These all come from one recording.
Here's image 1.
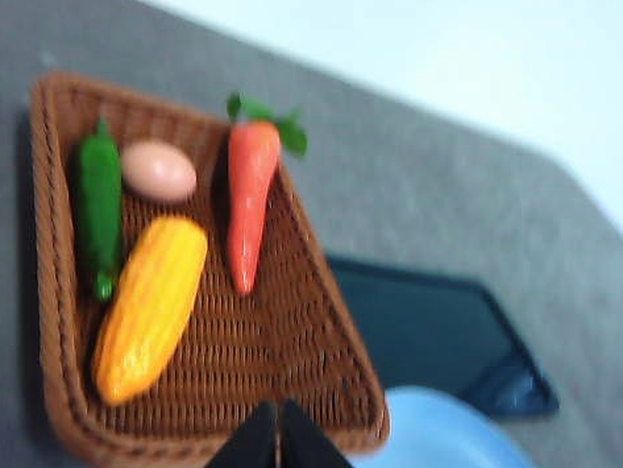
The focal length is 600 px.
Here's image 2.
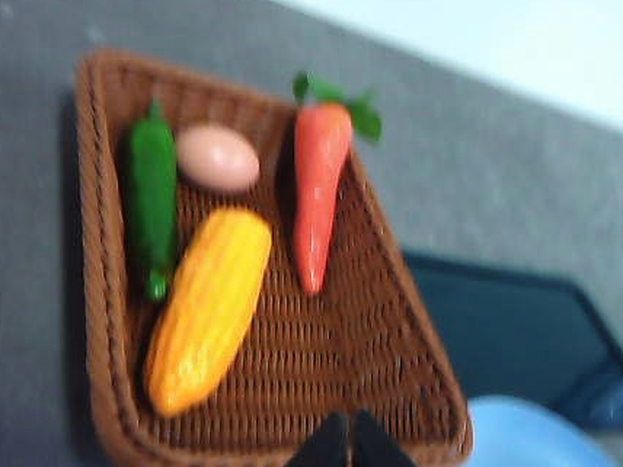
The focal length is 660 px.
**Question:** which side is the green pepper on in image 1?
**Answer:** left

